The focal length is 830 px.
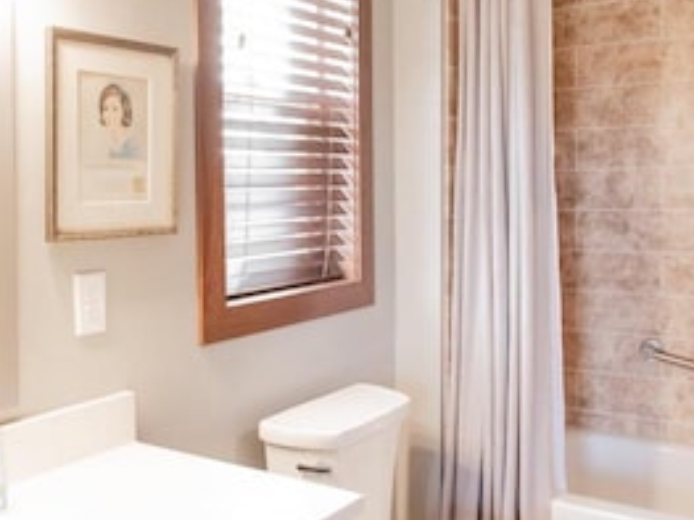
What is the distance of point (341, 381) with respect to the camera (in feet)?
7.67

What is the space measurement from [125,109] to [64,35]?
0.19 m

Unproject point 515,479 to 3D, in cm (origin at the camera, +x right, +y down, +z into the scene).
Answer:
(49, 63, 245)

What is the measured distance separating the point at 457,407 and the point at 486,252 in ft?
1.56

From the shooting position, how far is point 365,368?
8.06 feet

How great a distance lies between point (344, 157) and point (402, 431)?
0.78m

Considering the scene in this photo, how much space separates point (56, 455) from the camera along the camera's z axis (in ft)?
4.88

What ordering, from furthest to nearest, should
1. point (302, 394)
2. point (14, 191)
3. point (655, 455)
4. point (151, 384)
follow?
point (655, 455)
point (302, 394)
point (151, 384)
point (14, 191)

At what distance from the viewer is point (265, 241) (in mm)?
2095

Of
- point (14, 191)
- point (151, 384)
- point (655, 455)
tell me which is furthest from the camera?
point (655, 455)

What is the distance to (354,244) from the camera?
2.39m

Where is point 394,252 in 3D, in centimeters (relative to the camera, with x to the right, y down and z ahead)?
(15, -3, 257)

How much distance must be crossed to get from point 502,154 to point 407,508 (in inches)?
43.3

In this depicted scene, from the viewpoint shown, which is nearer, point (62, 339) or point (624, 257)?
point (62, 339)

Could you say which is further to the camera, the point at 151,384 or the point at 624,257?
the point at 624,257

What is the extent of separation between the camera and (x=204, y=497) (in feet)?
4.42

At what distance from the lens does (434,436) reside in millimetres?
2590

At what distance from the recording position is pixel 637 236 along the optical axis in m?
3.02

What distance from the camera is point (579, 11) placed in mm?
3061

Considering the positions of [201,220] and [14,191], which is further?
[201,220]

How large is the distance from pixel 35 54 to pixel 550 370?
1.68 metres

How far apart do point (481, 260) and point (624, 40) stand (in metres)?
1.14

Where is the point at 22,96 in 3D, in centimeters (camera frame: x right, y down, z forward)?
(-57, -29, 143)
